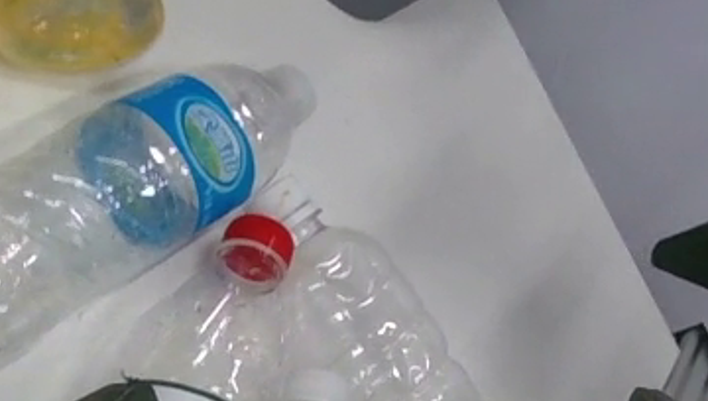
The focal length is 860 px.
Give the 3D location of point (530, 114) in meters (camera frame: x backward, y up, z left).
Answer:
(-0.703, 0.069, -0.145)

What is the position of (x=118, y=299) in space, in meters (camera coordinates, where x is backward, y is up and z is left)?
(-0.371, -0.043, 0.100)

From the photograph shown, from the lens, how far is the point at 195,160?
1.150ft

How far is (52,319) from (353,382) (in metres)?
0.169

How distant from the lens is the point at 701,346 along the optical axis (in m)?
0.787

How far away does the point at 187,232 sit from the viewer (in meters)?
0.364

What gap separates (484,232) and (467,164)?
0.168ft

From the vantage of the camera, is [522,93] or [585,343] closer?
[585,343]

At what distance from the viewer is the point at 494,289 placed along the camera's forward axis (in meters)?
0.573

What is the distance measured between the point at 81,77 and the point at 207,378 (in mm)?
162

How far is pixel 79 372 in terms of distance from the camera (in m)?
0.345

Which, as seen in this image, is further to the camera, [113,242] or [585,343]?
[585,343]

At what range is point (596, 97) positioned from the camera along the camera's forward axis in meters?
0.741

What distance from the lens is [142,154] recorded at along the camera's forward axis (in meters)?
0.341

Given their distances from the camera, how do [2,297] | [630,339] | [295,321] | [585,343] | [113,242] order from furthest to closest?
[630,339] > [585,343] > [295,321] > [113,242] > [2,297]

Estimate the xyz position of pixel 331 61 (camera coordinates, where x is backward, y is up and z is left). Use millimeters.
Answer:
(-536, 83, 13)

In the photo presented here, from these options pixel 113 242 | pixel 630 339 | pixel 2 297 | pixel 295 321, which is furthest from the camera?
pixel 630 339

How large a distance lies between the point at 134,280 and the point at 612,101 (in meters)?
0.496

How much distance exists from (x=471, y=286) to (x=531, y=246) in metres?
0.095

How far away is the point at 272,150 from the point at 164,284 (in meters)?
0.078

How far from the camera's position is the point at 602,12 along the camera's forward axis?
0.719m

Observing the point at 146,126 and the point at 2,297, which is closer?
the point at 2,297

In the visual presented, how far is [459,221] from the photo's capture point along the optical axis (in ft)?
1.877
